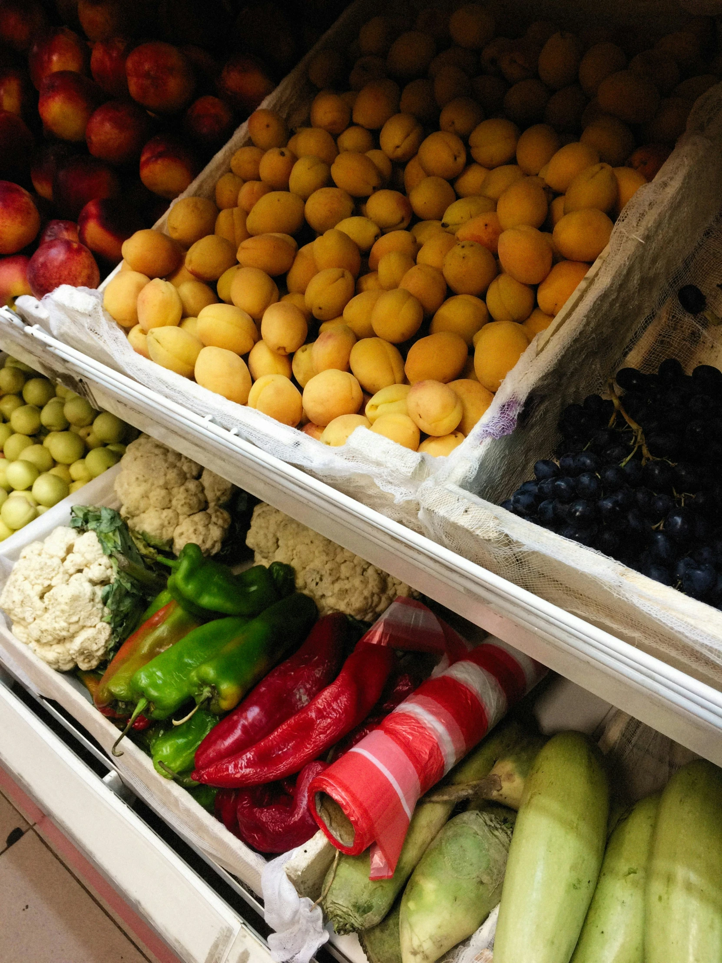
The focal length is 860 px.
[request] What's the physical length of the red pepper at (x=310, y=724)?
(A) 0.17m (B) 0.10m
[reply] A
[request] What's the overall length of the red nectarine at (x=61, y=267)?
(A) 0.59m (B) 0.14m (C) 0.06m (D) 0.28m
[reply] C
